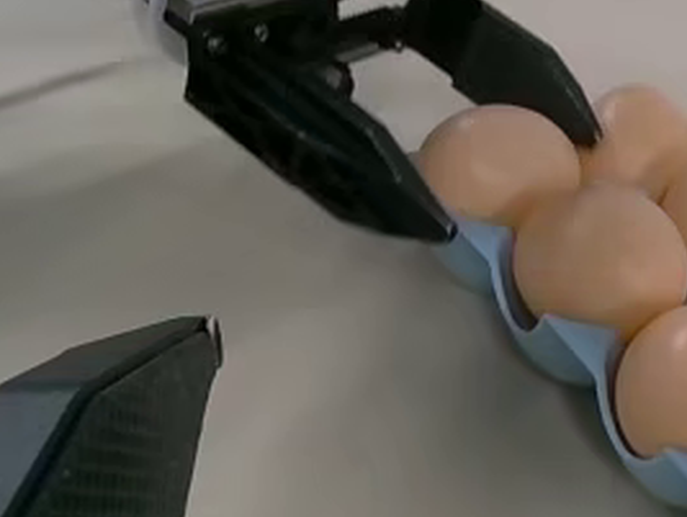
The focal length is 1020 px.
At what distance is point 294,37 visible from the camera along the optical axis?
0.28m

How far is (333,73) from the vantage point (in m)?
0.29

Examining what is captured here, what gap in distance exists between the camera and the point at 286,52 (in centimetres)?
28.1

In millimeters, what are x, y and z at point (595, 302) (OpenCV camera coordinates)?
(59, 10, 232)

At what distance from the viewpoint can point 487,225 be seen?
0.27 metres

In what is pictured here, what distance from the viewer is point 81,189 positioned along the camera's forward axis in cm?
32.7

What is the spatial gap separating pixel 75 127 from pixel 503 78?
147 mm

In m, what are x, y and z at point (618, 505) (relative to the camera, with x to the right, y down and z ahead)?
(0.066, 0.059, 0.236)

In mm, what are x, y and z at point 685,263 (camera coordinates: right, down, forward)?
(85, 1, 243)

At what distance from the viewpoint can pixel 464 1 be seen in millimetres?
300

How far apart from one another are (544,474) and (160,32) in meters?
0.16

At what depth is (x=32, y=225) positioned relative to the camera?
310 millimetres

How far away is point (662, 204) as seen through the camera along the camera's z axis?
283mm

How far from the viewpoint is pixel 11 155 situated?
34.0 centimetres

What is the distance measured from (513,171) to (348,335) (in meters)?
0.06

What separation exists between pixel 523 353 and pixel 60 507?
21.6 centimetres
